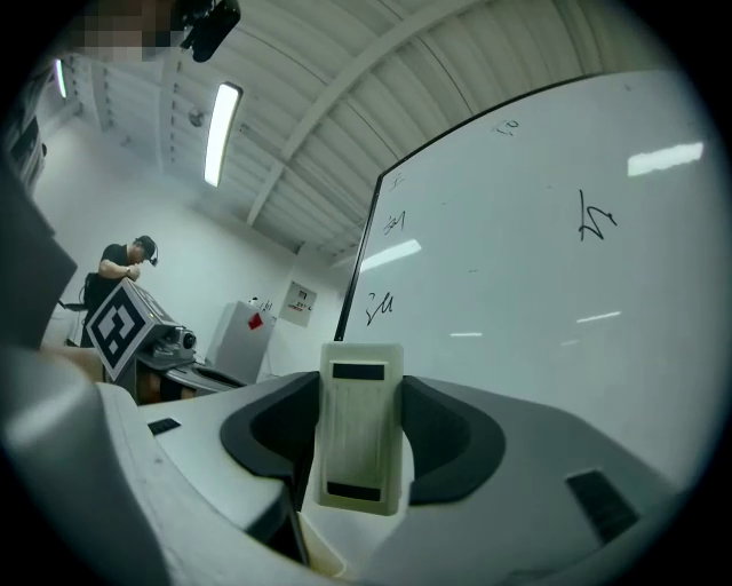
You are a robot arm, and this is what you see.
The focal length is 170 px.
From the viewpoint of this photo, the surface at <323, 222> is 2.47 m away.
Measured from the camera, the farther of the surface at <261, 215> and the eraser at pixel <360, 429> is the surface at <261, 215>.
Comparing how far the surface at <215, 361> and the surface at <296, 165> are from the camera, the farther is the surface at <296, 165>.
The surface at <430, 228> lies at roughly 0.22 m from the camera.
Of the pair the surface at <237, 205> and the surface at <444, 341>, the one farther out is the surface at <237, 205>.
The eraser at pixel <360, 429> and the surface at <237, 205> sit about 3.36 m from each other.
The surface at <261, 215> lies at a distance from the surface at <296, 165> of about 1.27 m.
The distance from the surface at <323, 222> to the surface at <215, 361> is 2.24 m.
